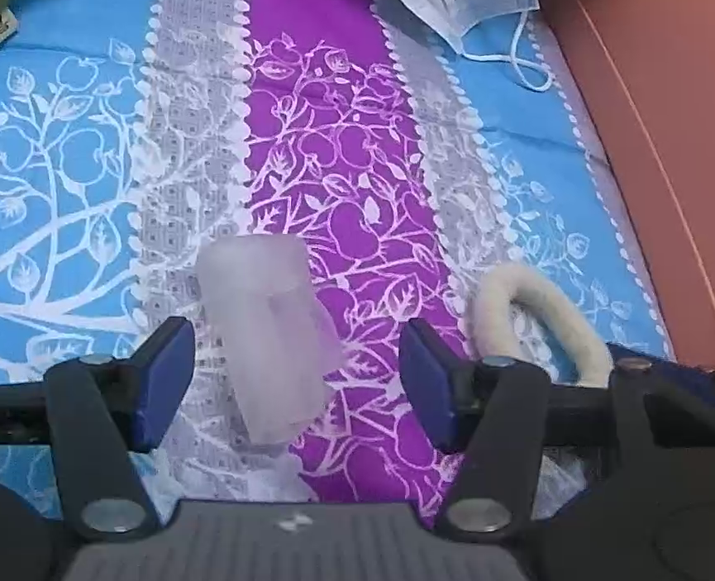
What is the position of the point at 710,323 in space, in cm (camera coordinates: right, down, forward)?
(17.2, 2.2, 26.7)

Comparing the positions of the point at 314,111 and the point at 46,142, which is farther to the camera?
the point at 314,111

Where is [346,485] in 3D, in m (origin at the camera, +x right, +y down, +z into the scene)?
(-0.002, 0.059, 0.181)

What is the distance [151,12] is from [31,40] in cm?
5.4

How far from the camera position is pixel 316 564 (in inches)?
2.29

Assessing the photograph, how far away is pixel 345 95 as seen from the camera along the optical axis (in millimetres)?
256

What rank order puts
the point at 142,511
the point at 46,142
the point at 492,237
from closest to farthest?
the point at 142,511 < the point at 46,142 < the point at 492,237

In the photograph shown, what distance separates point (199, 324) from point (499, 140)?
182 mm

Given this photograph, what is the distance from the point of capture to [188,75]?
22.3 centimetres

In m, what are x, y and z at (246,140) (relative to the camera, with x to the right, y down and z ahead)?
(-0.041, -0.056, 0.223)

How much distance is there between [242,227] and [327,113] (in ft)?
0.224

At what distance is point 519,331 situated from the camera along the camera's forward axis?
0.782 feet

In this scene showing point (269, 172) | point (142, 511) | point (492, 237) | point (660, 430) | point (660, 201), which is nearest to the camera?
point (142, 511)

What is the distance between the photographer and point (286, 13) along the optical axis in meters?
0.266

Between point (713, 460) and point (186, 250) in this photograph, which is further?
point (186, 250)

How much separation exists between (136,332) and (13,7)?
0.464ft

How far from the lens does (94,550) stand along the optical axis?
56mm

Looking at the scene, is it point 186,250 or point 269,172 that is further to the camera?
point 269,172

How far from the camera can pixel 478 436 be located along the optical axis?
0.086m

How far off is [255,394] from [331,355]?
0.128 feet

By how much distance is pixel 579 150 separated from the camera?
12.73 inches

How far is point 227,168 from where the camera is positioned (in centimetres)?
21.5

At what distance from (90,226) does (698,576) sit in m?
0.184
